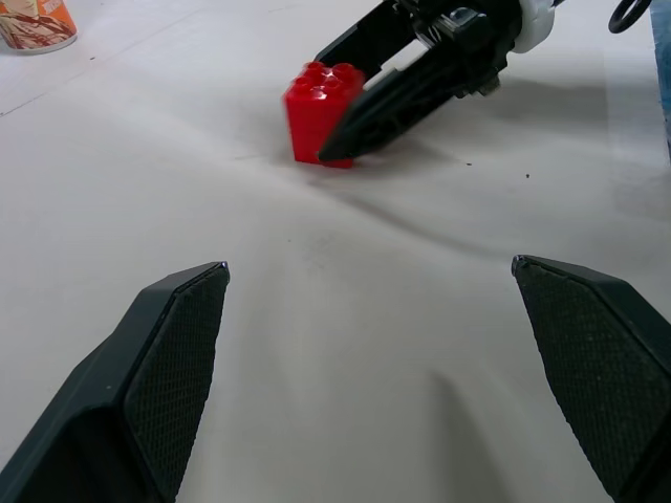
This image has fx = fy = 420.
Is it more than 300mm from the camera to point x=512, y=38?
no
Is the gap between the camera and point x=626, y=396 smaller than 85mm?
yes
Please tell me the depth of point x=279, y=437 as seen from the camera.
The distance between the camera and point x=279, y=437 comes out to 124mm.
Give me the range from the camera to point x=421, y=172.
From the viewpoint of this photo, point x=421, y=172 is 213mm away.
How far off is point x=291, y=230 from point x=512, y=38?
The real-world distance between point x=512, y=38 and point x=291, y=230 is approximately 126mm.
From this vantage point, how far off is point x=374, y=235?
Looking through the camera, point x=374, y=235 is about 187mm away.
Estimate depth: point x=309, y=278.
Looking through the camera, point x=309, y=278 is about 172mm away.
